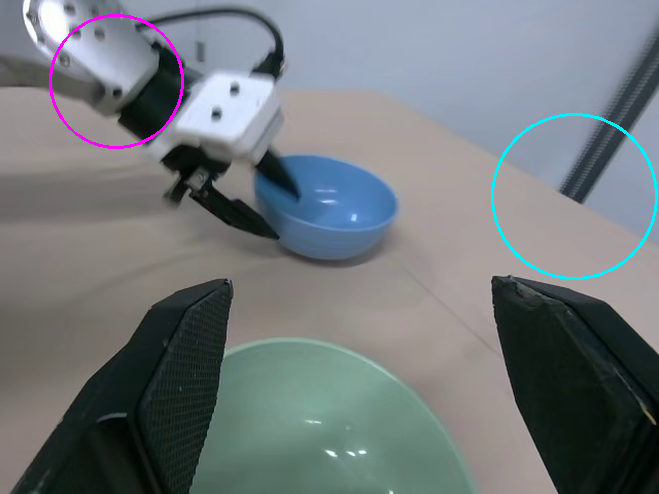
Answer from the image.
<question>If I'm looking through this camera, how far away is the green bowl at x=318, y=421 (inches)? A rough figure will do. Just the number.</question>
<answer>9</answer>
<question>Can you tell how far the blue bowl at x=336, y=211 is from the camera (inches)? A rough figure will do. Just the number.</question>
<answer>16</answer>
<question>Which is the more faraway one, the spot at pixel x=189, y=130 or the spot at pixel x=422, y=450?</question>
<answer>spot at pixel x=189, y=130</answer>
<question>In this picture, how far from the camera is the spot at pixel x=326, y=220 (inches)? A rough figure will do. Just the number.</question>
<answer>15</answer>
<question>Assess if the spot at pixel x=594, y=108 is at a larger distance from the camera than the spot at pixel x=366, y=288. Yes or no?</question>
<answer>Yes.</answer>
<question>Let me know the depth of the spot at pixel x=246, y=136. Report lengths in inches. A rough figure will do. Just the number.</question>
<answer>9</answer>
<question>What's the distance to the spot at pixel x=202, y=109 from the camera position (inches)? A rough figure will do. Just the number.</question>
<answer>10</answer>
